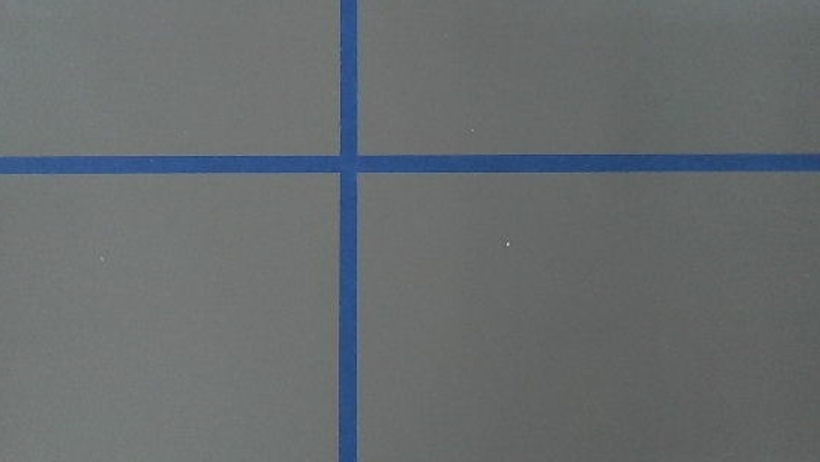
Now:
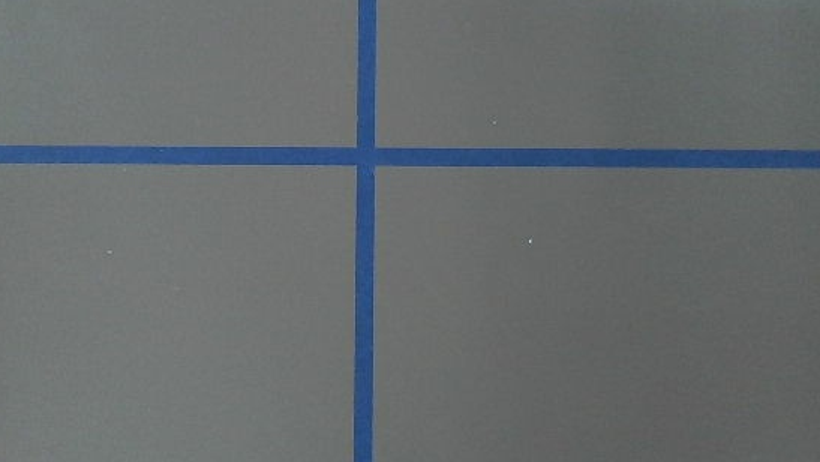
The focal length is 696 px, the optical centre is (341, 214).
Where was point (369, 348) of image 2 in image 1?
[353, 351]
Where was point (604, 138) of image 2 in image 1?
[581, 144]
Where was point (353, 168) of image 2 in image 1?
[336, 176]
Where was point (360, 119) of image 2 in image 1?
[343, 127]
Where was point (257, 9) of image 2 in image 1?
[242, 23]
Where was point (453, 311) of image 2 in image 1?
[435, 313]
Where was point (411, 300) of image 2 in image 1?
[394, 303]
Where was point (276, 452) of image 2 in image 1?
[263, 452]
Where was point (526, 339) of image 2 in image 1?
[507, 341]
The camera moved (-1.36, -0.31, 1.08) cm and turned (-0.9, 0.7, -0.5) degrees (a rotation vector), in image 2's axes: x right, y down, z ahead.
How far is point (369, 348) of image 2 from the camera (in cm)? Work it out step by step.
Same point in image 1: (353, 351)
Lens distortion: small
Corrected for the turn = (353, 351) rotated by (0.9, -0.7, 0.5) degrees = (343, 340)
Disparity in x = 343 - 369 = -26 px
Pixels from centre = 343 - 341 = 2 px
Depth = (focal length * move right - pixels from centre * move ahead) / disparity = (696 * (-1.36) - 2 * 1.08) / (-26) = (-946.56 - 2.16) / (-26) = -948.72 / (-26) = 36.5 cm
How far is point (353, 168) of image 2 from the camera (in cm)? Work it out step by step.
Same point in image 1: (336, 176)
Lens distortion: small
Corrected for the turn = (336, 176) rotated by (0.9, -0.7, 0.5) degrees = (328, 165)
Disparity in x = 328 - 353 = -25 px
Pixels from centre = 328 - 341 = -13 px
Depth = (focal length * move right - pixels from centre * move ahead) / disparity = (696 * (-1.36) - (-13) * 1.08) / (-25) = (-946.56 - (-14.04)) / (-25) = -932.52 / (-25) = 37.3 cm
